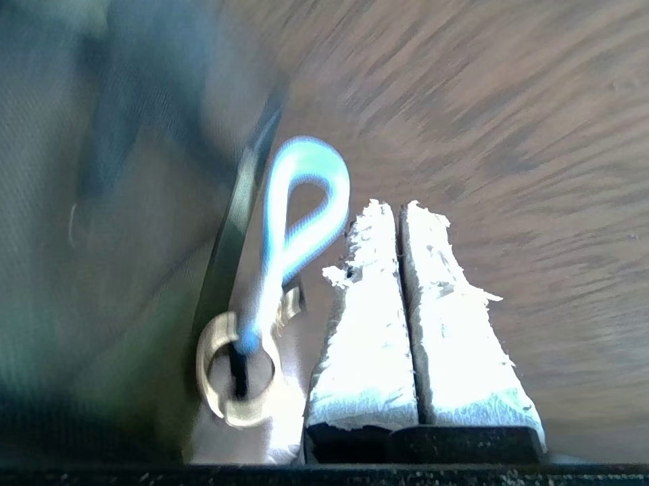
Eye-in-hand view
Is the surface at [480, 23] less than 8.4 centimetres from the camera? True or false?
False.
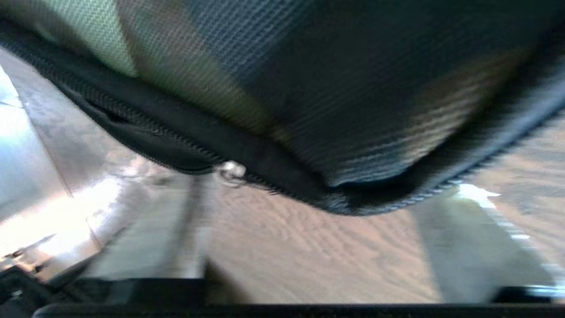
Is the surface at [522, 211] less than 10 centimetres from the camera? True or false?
False.
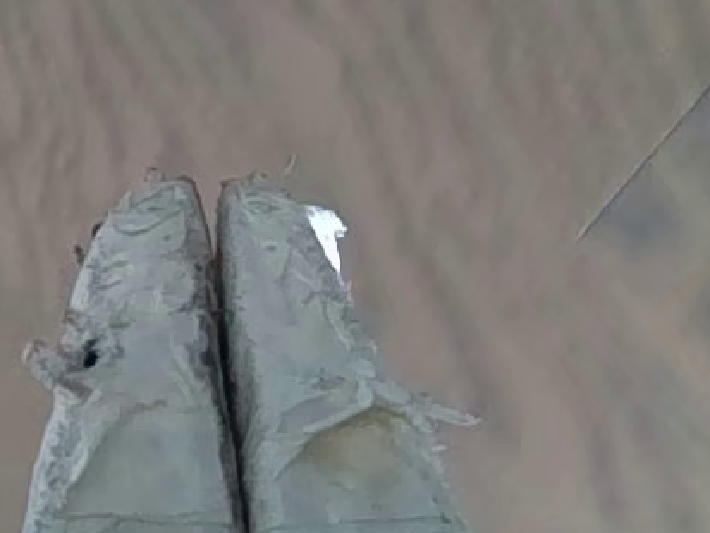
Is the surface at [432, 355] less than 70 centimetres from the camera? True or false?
True.
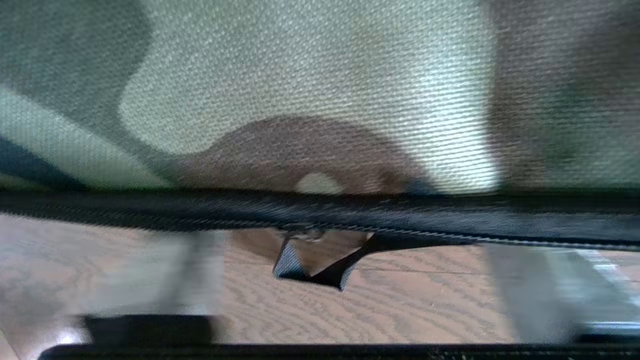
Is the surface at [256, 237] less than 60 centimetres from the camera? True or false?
True.
